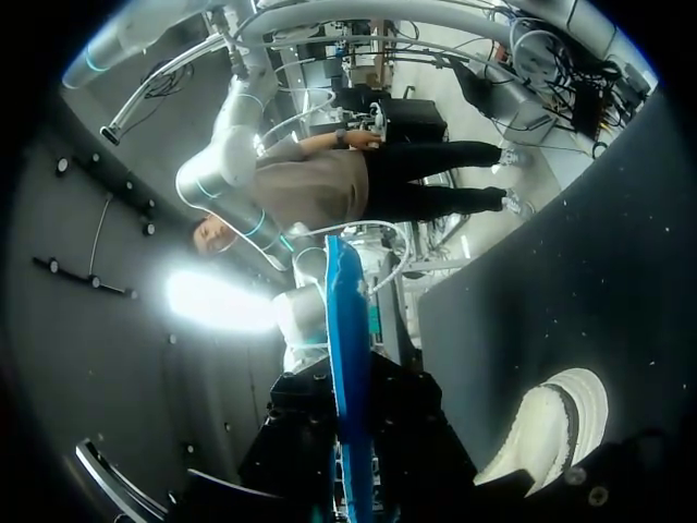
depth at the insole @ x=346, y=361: 7.7 centimeters
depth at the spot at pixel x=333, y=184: 86.9 centimeters
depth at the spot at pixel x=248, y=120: 51.5 centimeters
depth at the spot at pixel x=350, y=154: 91.7 centimeters
